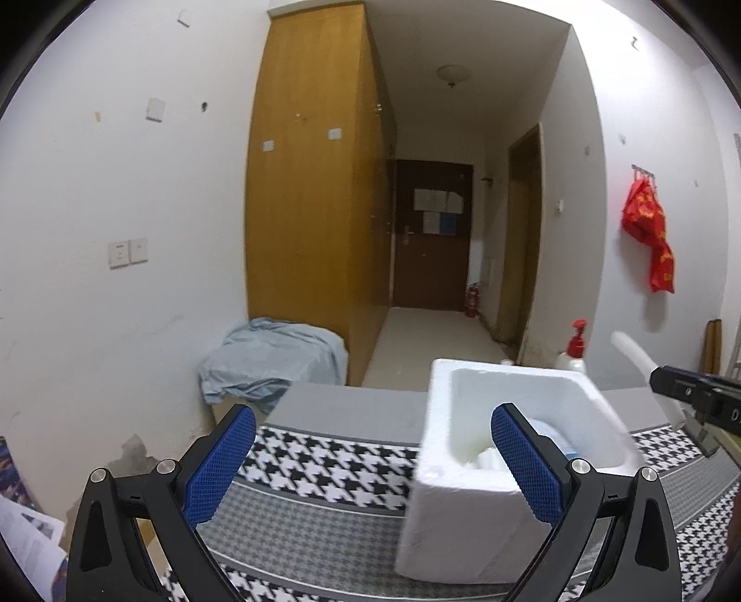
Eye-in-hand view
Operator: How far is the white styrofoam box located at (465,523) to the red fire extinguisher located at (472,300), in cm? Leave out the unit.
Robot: 371.5
